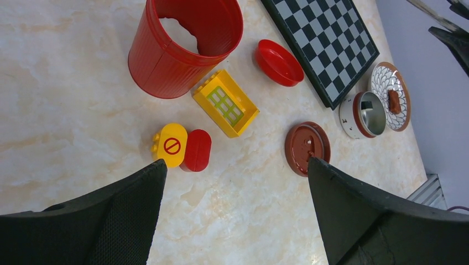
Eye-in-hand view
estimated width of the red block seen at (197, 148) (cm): 3.6
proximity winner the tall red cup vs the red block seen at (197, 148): tall red cup
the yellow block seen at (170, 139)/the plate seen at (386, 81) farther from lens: plate
